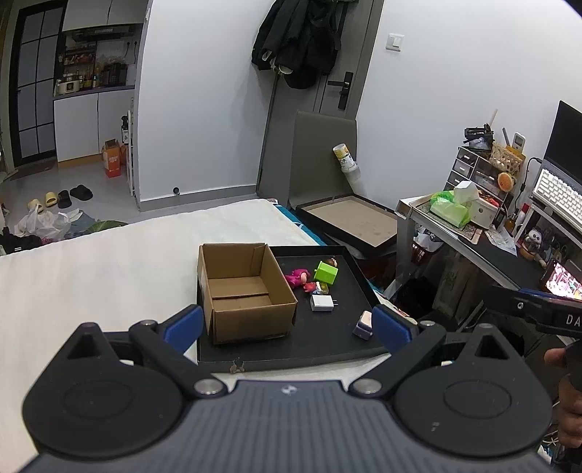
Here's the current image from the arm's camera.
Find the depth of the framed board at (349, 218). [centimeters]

The depth is 108.7 centimeters.

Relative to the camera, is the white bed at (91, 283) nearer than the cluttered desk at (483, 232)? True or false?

true

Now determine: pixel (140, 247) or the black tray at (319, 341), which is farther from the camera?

Probably pixel (140, 247).

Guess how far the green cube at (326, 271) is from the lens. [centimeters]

About 65.8 centimeters.

